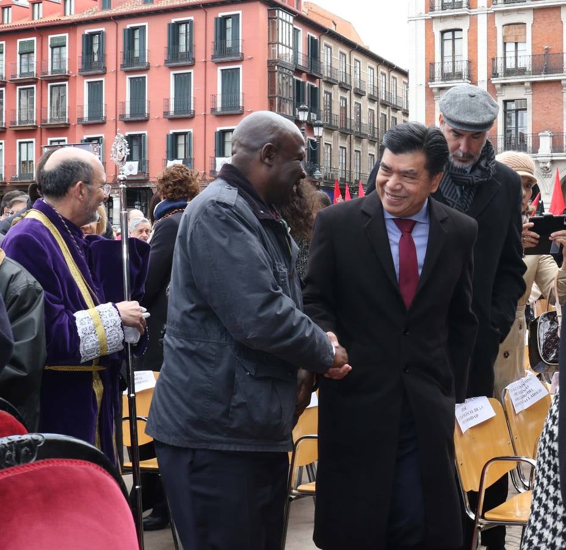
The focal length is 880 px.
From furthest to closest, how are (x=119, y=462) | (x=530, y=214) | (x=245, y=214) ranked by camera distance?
1. (x=530, y=214)
2. (x=119, y=462)
3. (x=245, y=214)

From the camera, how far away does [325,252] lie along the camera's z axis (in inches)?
122

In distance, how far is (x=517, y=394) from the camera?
4137 millimetres

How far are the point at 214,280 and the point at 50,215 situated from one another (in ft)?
3.38

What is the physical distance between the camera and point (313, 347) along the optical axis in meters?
2.56

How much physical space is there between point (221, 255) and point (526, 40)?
35283mm

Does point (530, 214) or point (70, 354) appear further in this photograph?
point (530, 214)

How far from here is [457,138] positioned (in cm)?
361

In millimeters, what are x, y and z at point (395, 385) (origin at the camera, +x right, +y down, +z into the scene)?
(379, 371, 2979)

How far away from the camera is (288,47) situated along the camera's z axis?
4262cm

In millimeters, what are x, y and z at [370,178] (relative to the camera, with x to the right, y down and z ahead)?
(367, -402, 3693)

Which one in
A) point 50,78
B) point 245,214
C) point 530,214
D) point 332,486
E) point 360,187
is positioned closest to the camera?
point 245,214

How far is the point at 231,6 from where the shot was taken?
41.6 m

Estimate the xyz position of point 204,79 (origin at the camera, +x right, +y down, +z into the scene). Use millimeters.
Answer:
(-3698, -9230, 41812)

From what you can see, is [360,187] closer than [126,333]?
No

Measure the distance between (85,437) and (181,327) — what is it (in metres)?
0.83

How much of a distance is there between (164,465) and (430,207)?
4.27ft

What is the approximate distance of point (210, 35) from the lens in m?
41.8

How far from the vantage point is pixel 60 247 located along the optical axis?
3.23 metres

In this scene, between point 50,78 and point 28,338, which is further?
point 50,78

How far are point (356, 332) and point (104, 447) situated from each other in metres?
1.07

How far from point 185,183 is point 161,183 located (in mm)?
134

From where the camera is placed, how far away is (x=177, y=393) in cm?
260
